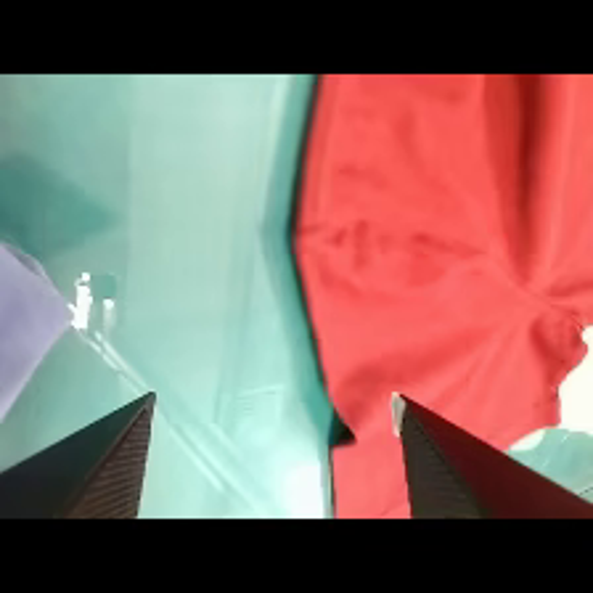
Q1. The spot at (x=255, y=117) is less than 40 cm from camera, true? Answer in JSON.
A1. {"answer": true}

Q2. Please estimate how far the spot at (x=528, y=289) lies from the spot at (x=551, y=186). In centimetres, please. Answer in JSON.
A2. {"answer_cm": 5.5}

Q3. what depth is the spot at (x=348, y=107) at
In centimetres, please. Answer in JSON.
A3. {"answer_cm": 21.3}

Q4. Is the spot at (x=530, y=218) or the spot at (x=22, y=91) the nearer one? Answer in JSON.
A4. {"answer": "spot at (x=22, y=91)"}

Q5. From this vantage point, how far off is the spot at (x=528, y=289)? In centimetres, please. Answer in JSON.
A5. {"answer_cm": 31.4}

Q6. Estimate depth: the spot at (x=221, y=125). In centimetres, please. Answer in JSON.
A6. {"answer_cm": 19.2}

